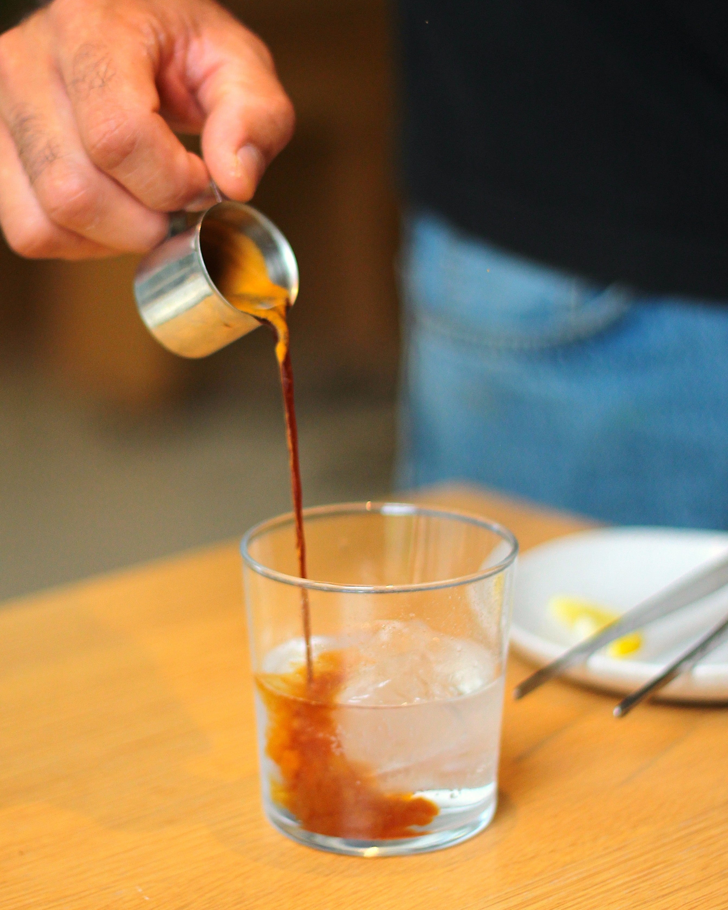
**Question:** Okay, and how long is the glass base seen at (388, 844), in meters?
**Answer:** About 0.062m.

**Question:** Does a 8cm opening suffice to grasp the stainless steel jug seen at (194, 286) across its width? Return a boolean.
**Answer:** True

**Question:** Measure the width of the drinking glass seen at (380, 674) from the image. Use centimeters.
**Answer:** About 7.4cm.

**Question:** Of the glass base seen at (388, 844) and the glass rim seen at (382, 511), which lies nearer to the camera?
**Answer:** The glass base.

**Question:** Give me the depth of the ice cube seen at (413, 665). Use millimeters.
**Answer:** About 452mm.

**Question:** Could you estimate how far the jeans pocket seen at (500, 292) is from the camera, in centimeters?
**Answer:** About 83.7cm.

